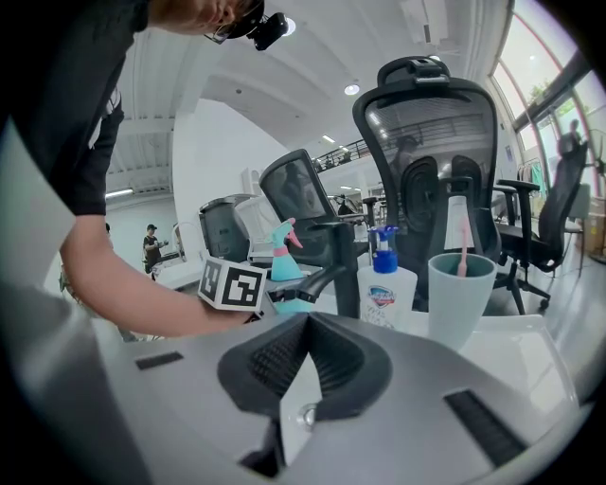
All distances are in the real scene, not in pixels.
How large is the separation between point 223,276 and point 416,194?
571mm

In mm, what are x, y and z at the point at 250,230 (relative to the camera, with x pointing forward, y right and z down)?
(1288, -552, -101)

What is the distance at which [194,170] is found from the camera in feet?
4.598

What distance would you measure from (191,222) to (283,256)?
1707mm

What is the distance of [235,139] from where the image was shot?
232.6 centimetres

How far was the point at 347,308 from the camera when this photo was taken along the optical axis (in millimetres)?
201

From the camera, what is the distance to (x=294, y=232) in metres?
0.941

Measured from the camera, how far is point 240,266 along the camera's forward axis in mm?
185

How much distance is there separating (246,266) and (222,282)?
39 millimetres

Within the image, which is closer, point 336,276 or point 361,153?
point 336,276

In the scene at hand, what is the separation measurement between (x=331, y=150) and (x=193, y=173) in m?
5.712

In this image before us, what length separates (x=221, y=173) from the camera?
208.1 centimetres

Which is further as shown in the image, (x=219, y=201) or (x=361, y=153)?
(x=361, y=153)

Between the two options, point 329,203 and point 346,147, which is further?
point 346,147

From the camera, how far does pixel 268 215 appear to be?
3.684 ft

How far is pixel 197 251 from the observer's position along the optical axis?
1414 millimetres

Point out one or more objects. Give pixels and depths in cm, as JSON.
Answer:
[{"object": "bottle", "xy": [281, 258], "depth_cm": 28.9}]

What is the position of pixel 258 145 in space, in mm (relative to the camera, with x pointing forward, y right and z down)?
(2816, -1146, -2191)
